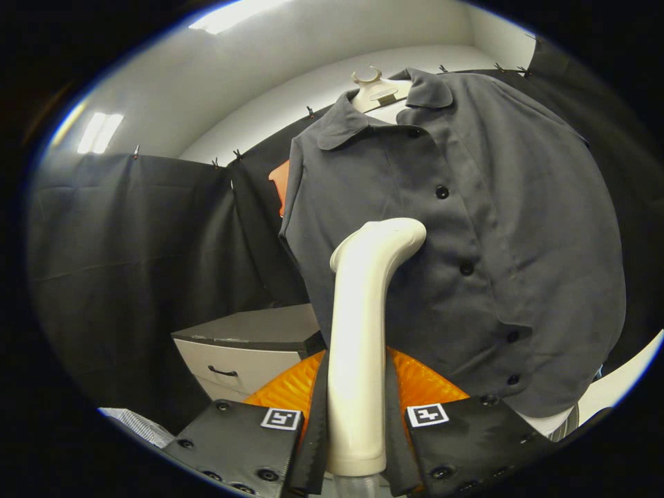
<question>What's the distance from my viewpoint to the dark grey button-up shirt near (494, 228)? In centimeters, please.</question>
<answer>I'd say 19.2 centimeters.</answer>
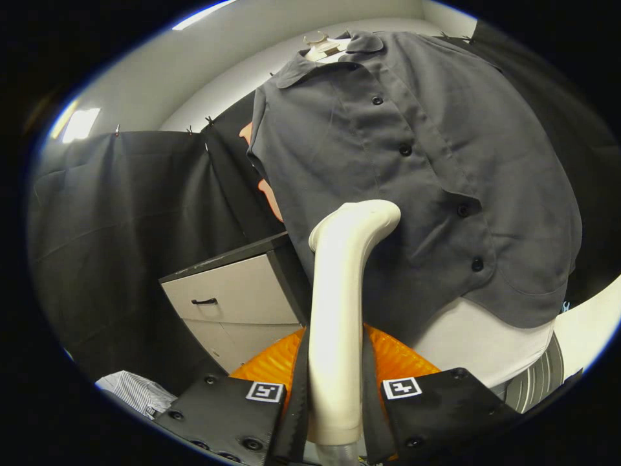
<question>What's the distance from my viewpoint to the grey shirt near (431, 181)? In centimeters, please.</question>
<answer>I'd say 20.8 centimeters.</answer>
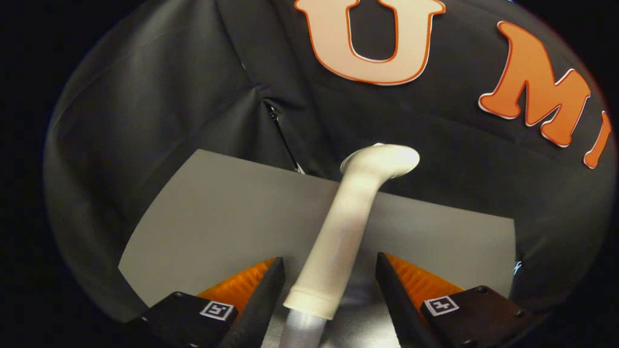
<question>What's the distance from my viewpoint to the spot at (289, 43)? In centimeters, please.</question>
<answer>I'd say 47.7 centimeters.</answer>
